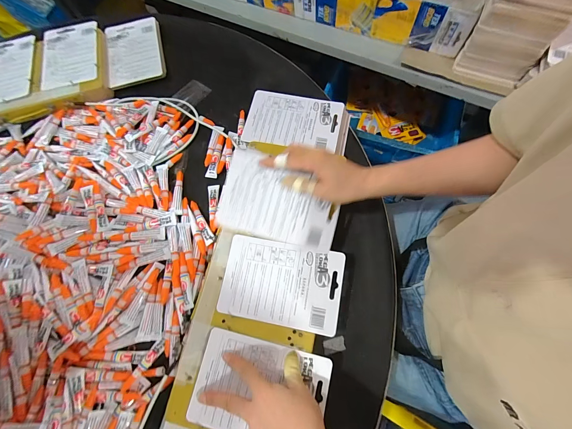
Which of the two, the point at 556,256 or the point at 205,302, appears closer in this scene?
the point at 556,256

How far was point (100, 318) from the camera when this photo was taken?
41.9 centimetres

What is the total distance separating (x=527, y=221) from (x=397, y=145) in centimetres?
55.0

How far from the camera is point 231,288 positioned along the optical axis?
396mm

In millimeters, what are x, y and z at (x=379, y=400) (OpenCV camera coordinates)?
(128, 255, 383)

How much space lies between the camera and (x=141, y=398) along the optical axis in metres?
0.385

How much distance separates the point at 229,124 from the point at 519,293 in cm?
49.0

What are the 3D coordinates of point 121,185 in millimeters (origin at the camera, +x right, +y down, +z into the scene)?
(-285, -50, 483)

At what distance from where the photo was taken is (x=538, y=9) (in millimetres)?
406

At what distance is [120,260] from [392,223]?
1.528ft

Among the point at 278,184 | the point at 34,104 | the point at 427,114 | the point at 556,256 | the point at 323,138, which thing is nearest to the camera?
the point at 556,256

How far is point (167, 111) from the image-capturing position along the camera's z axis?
547 millimetres

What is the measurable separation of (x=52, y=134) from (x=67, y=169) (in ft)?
0.376

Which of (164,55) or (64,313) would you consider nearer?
(64,313)

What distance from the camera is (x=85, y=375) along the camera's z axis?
395 millimetres

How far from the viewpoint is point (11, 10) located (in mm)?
1505

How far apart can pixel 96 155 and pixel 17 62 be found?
319 mm

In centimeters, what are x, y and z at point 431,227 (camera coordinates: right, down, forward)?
(25.5, 2.3, 49.0)

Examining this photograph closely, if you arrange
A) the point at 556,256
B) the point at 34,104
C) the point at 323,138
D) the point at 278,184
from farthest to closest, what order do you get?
the point at 34,104
the point at 323,138
the point at 278,184
the point at 556,256

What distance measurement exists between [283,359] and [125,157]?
430 millimetres

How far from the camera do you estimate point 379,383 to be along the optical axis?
0.388 m

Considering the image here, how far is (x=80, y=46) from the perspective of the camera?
604 mm
